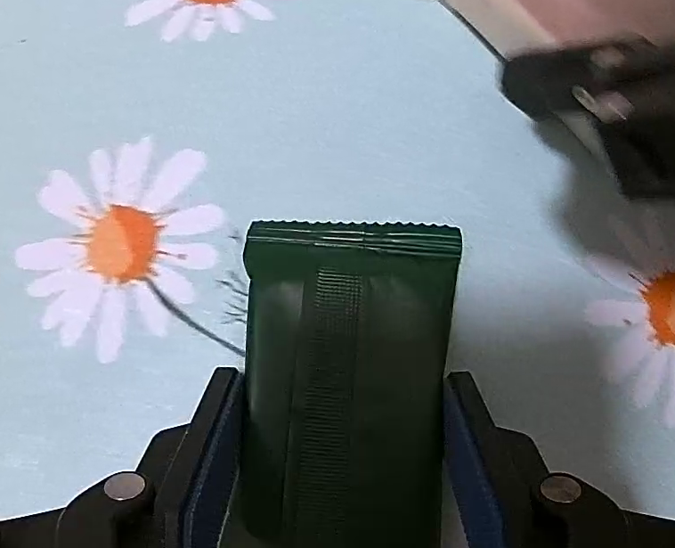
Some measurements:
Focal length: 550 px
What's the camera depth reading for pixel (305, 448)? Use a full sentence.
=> The distance between the camera and pixel (305, 448) comes out to 10.8 centimeters.
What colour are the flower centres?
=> Orange
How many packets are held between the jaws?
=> Just one
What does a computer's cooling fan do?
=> It moves air to carry heat away from the computer's parts.
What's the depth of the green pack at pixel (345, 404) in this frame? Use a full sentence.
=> The camera sees the green pack at pixel (345, 404) at a depth of 11.1 centimeters.
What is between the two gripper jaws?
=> Packet
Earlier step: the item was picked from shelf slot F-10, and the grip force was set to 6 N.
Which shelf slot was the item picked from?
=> Slot F-10
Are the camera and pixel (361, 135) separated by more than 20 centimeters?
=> nope
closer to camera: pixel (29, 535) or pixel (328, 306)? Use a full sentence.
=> From the camera's viewpoint, the closer of pixel (29, 535) and pixel (328, 306) is pixel (29, 535).
